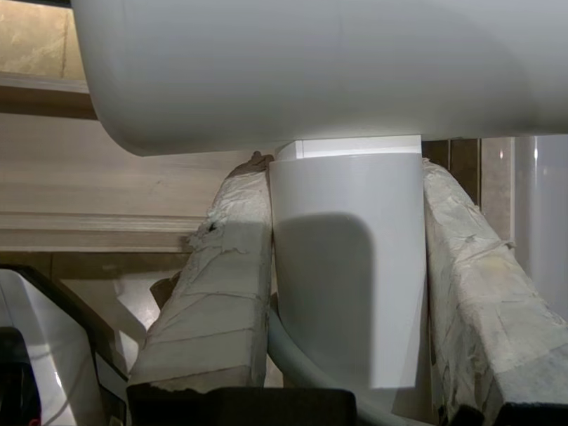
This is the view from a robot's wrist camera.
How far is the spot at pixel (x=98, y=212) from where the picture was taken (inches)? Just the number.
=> 27.9
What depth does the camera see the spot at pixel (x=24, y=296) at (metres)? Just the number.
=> 0.705
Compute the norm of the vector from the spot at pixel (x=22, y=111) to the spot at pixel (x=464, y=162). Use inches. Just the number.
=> 24.6
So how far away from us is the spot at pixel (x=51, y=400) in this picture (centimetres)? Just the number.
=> 69.8
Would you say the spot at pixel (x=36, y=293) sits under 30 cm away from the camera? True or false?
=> false
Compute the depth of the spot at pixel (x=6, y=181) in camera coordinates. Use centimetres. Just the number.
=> 67.7
